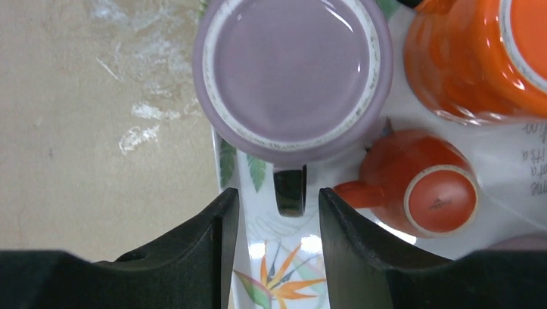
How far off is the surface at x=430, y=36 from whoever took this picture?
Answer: The camera's distance to the surface at x=430, y=36 comes out to 17 cm.
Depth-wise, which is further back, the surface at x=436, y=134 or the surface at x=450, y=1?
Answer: Given the surface at x=436, y=134 and the surface at x=450, y=1, the farther one from the lens is the surface at x=436, y=134.
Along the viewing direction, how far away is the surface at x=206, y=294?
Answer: The surface at x=206, y=294 sits 8 cm from the camera.
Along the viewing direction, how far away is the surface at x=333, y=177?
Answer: The picture puts the surface at x=333, y=177 at a depth of 22 cm.
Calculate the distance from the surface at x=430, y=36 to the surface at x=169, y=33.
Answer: Between the surface at x=430, y=36 and the surface at x=169, y=33, the distance is 16 cm.
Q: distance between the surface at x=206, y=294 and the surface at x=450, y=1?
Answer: The estimated distance from the surface at x=450, y=1 to the surface at x=206, y=294 is 16 cm.
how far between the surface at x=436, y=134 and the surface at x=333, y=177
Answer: A string stretched from the surface at x=436, y=134 to the surface at x=333, y=177 would measure 7 cm.
